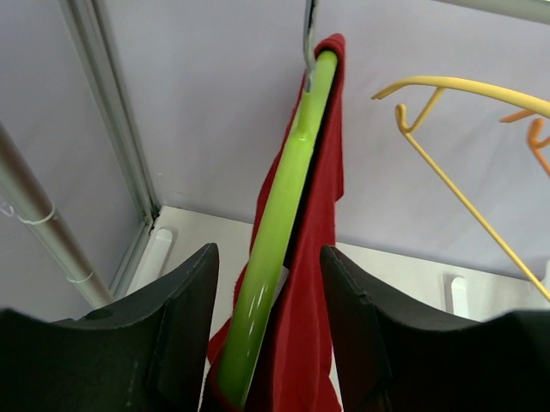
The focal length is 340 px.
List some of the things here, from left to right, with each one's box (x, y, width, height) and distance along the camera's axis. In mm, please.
metal pole: [0, 123, 113, 185], 201 mm
yellow plastic hanger: [500, 110, 50, 67], 408 mm

